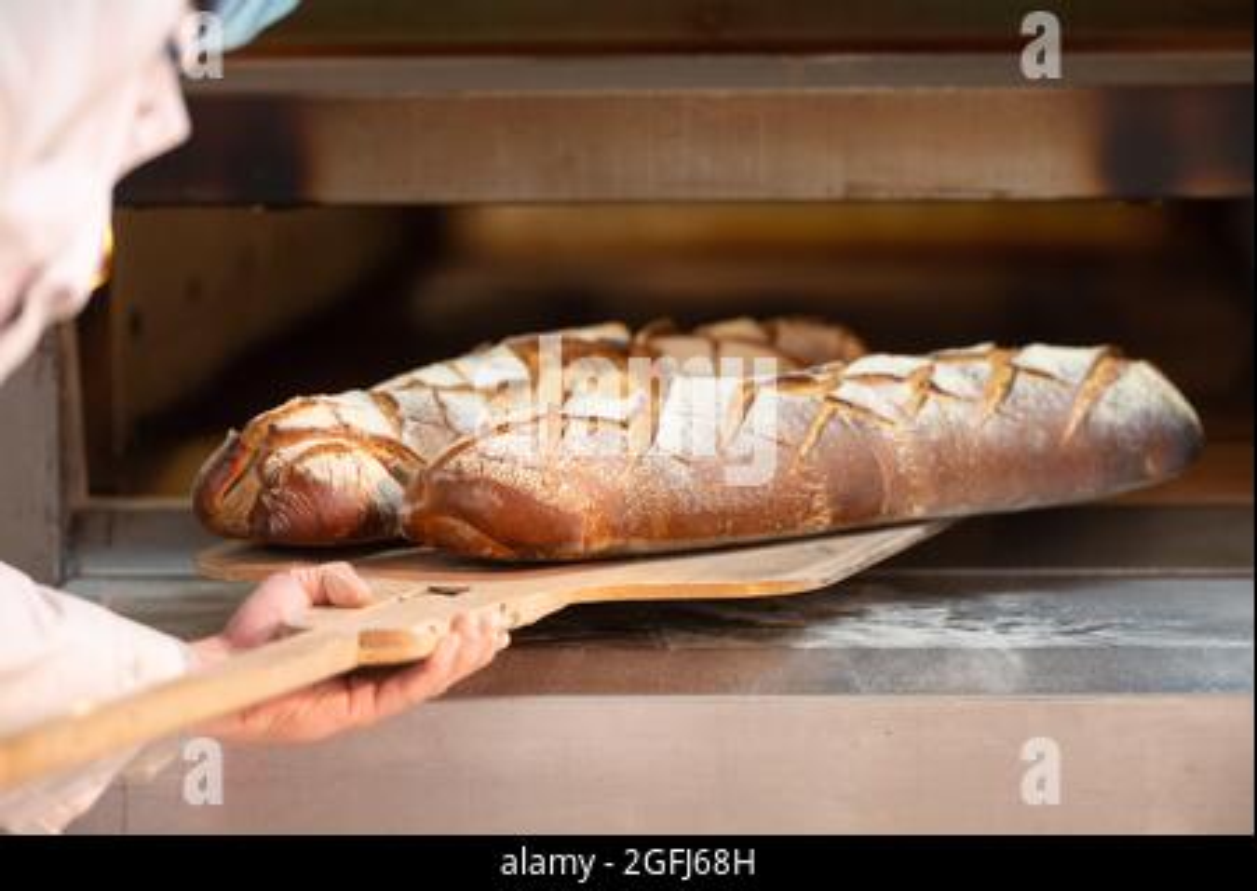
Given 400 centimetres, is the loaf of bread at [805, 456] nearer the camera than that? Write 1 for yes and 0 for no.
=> 1
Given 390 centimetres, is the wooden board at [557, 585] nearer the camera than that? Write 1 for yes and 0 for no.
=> 1
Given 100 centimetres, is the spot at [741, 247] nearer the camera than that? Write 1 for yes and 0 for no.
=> 0
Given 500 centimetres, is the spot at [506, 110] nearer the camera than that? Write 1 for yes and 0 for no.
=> 1
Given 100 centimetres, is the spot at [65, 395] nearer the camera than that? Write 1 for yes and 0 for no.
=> 0
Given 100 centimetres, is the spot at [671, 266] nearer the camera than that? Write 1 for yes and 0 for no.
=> 0
